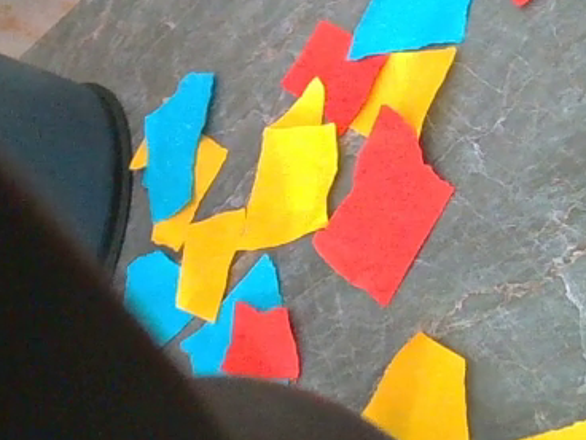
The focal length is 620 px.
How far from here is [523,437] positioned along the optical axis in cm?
21.8

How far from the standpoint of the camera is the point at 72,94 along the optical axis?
17.04 inches

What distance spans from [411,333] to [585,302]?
66mm

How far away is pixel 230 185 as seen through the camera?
13.83 inches

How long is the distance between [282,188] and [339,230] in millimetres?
46

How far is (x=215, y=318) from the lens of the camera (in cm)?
33.2

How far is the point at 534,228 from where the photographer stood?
9.10 inches

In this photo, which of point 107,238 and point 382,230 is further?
point 107,238

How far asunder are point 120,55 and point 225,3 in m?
0.125

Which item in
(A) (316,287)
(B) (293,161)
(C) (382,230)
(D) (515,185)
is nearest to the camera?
(D) (515,185)

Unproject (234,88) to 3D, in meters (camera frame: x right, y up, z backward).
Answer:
(-0.035, 0.078, -0.367)

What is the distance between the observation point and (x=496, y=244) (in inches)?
9.43

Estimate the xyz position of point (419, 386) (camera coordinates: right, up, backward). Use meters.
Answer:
(0.048, -0.064, -0.246)

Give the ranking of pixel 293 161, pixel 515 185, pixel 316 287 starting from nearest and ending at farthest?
pixel 515 185, pixel 316 287, pixel 293 161

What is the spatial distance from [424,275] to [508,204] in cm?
4.3

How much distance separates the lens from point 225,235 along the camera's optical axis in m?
0.342

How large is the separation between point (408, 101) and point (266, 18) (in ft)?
0.410

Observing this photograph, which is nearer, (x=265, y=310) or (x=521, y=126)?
(x=521, y=126)

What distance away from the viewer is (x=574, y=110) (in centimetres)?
23.1

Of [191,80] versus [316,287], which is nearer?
[316,287]

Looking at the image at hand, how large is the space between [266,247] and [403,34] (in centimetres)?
12.1

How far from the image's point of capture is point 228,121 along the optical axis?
1.197ft

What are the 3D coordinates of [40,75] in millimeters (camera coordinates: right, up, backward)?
(-179, 102, -425)
